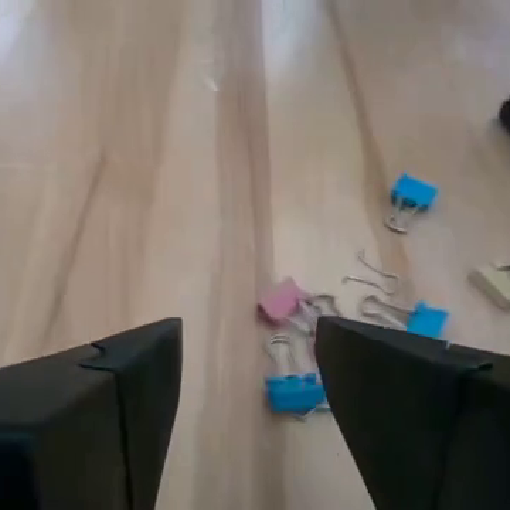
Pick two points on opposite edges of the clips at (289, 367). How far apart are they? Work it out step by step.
Real span: about 2.6 cm
Edges: (283, 335), (300, 418)
Apparent span = sqrt((300 - 283)^2 + (418 - 335)^2) = 85 px
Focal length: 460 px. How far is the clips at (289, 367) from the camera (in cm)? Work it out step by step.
Depth = focal length * real span / apparent span = 460 * 2.6 / 85 = 14.1 cm
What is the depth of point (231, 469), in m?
0.12
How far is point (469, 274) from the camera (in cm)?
16.3
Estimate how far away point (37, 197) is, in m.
0.18
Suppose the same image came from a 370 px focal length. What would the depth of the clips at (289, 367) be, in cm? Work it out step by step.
Depth = focal length * real span / apparent span = 370 * 2.6 / 85 = 11.3 cm
